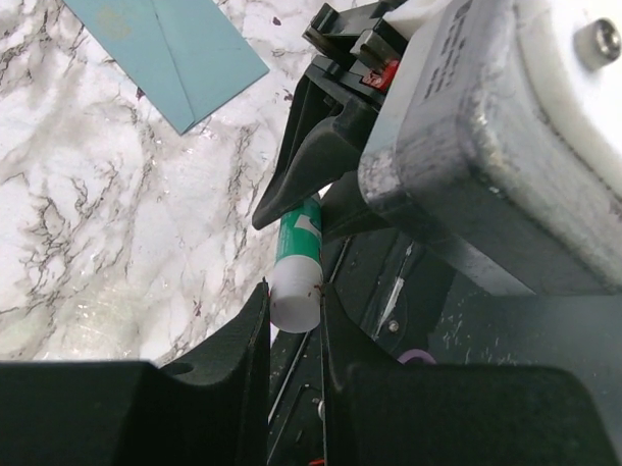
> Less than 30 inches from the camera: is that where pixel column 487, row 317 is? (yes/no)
Yes
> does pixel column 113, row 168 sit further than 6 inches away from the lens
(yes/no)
Yes
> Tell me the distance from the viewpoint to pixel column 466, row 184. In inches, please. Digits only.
2
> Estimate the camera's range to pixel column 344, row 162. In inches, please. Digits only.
5
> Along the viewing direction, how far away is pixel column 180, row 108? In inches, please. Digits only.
14
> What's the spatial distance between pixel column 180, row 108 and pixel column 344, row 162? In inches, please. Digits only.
11
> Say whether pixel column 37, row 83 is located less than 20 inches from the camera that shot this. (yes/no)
Yes
